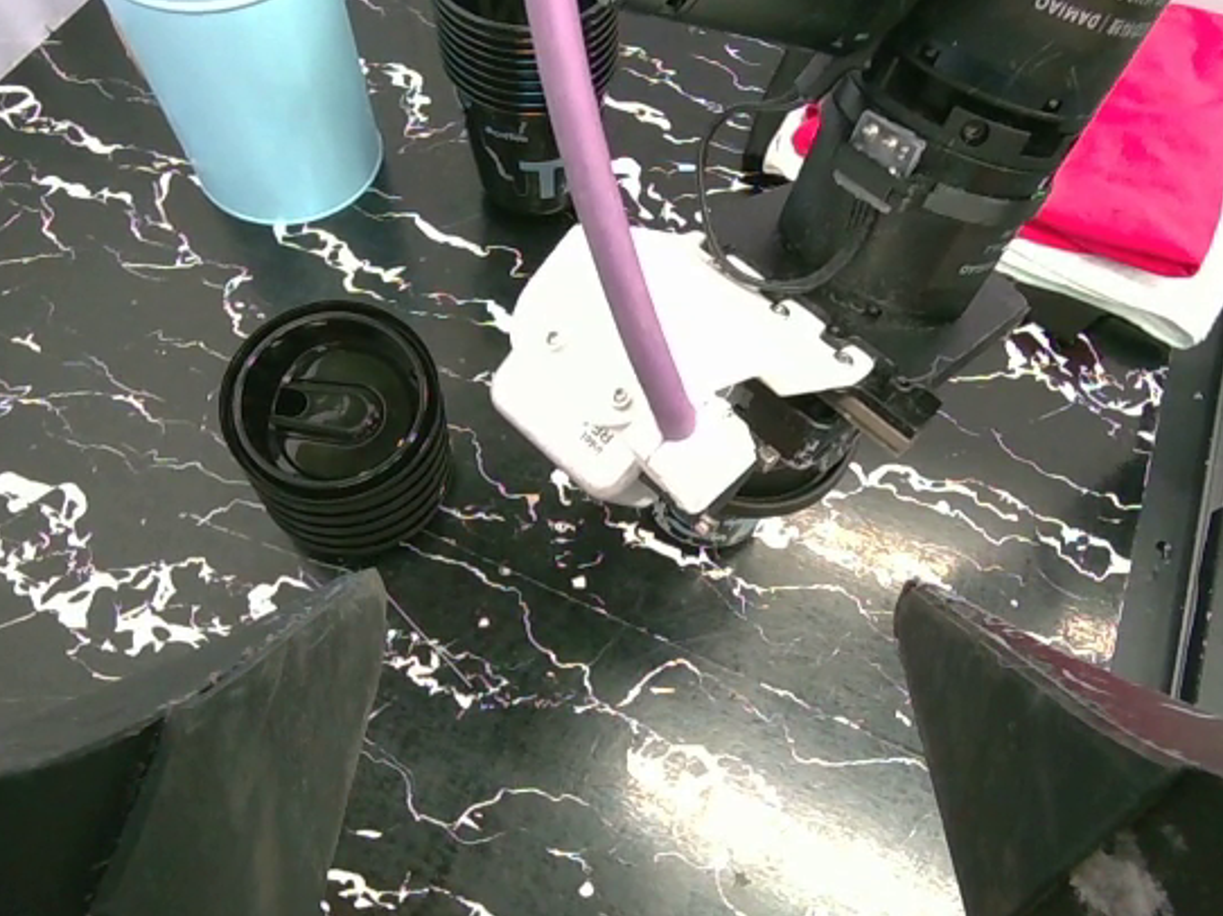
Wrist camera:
the black ribbed coffee cup at (x=486, y=43) distance to camera	38.9 centimetres
gripper opening for the black coffee lid	8.6 centimetres
the light blue cup at (x=240, y=37) z distance from camera	38.9 centimetres
measured depth of the black coffee lid	37.9 centimetres
